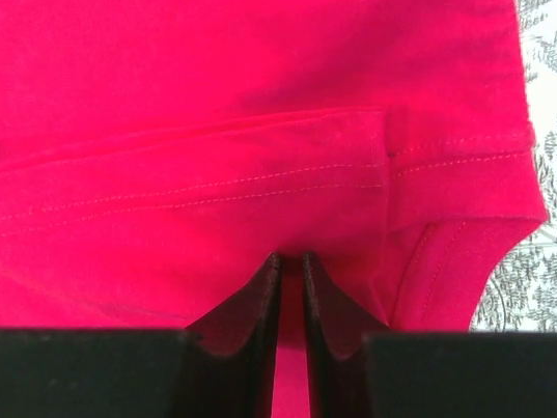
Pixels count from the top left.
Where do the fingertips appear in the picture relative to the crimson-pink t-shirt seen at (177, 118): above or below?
Below
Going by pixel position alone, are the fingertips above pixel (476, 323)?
Yes
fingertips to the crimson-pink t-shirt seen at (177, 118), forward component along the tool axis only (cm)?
2.7 centimeters
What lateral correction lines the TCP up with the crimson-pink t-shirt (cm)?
Left by 3.7 centimeters
